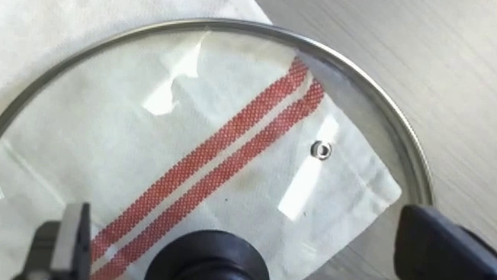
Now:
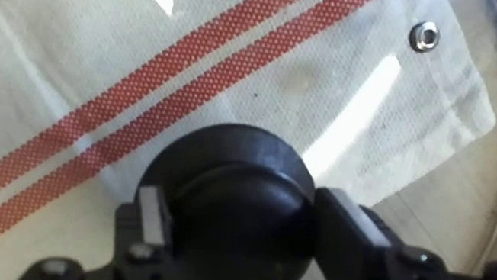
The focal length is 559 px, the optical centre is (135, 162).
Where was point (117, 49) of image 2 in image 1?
[124, 187]
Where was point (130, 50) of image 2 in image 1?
[134, 186]
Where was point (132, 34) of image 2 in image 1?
[133, 176]
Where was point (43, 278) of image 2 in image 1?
on the gripper
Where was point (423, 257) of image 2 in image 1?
on the gripper
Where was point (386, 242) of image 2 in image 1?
on the gripper
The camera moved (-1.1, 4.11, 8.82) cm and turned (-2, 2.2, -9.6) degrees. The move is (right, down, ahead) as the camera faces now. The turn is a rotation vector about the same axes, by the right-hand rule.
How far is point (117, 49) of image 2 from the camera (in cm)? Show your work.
Match in image 1: (124, 187)
Lens distortion: small
Corrected for the turn = (124, 187) rotated by (2, -2.2, 9.6) degrees = (100, 164)
Disparity in y = 164 - 49 = 115 px
Pixels from centre = 164 - 162 = 2 px
Depth = (focal length * move down - pixels from centre * move ahead) / disparity = (559 * 4.11 - 2 * 8.82) / 115 = (2297.49 - 17.64) / 115 = 2279.85 / 115 = 19.8 cm
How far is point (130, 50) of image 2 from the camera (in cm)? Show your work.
Match in image 1: (134, 186)
Lens distortion: small
Corrected for the turn = (134, 186) rotated by (2, -2.2, 9.6) degrees = (110, 164)
Disparity in y = 164 - 50 = 114 px
Pixels from centre = 164 - 162 = 2 px
Depth = (focal length * move down - pixels from centre * move ahead) / disparity = (559 * 4.11 - 2 * 8.82) / 114 = (2297.49 - 17.64) / 114 = 2279.85 / 114 = 20.0 cm
